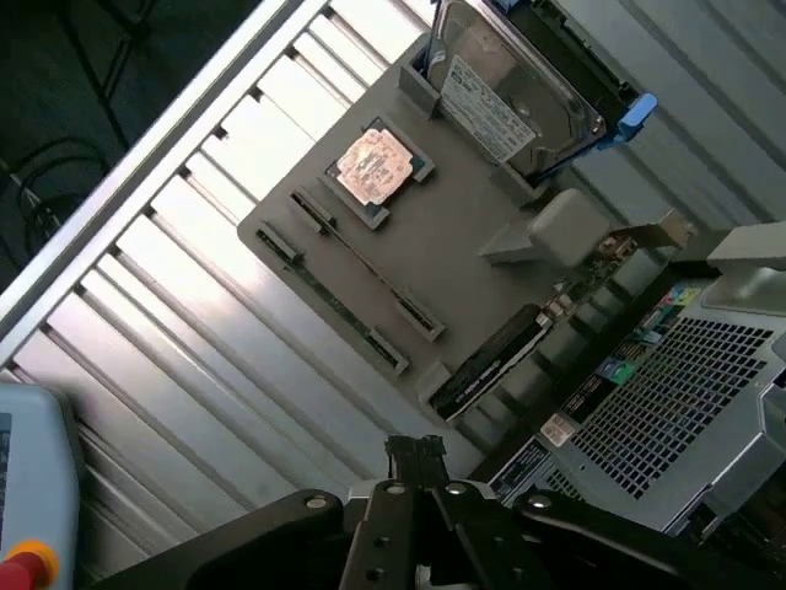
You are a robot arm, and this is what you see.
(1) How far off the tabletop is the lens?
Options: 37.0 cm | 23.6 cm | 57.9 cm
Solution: 37.0 cm
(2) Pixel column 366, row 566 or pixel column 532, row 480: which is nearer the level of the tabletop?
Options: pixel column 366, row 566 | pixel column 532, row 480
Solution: pixel column 532, row 480
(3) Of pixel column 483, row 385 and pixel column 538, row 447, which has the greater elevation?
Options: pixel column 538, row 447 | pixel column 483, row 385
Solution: pixel column 483, row 385
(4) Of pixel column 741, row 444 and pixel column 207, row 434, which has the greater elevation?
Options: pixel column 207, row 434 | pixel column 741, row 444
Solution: pixel column 741, row 444
